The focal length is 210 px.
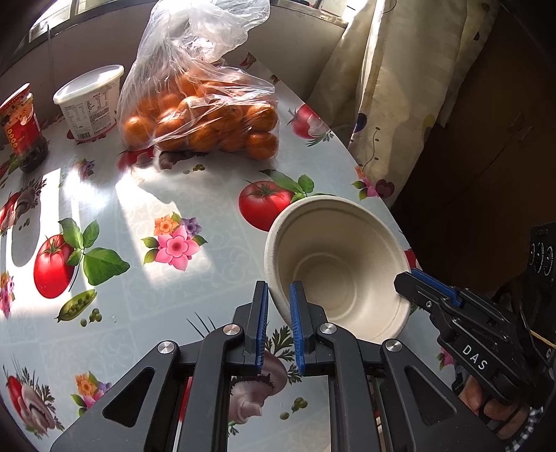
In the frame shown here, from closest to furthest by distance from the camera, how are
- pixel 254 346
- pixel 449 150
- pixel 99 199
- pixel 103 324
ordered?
pixel 254 346, pixel 103 324, pixel 99 199, pixel 449 150

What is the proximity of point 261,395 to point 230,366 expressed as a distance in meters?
0.100

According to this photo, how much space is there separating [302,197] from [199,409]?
8.87 inches

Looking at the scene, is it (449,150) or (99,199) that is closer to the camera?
(99,199)

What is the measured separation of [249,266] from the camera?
183 millimetres

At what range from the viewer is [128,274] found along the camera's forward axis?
14.7cm

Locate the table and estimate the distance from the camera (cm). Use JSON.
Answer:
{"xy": [146, 209], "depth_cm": 18.1}

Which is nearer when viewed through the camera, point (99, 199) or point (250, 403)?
point (250, 403)

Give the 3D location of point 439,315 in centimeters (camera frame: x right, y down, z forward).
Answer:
(11.0, 5.5, 10.6)

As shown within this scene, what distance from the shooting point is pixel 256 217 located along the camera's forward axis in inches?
8.30

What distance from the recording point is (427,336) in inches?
7.46

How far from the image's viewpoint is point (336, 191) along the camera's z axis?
258 millimetres

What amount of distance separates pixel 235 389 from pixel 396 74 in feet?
1.579

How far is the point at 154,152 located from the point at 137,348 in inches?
8.53

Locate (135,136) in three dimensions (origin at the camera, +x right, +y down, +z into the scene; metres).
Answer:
(-0.164, -0.113, 0.190)

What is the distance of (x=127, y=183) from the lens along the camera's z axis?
18.7cm

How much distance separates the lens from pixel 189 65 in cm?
17.3

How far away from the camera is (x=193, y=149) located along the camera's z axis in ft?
0.738
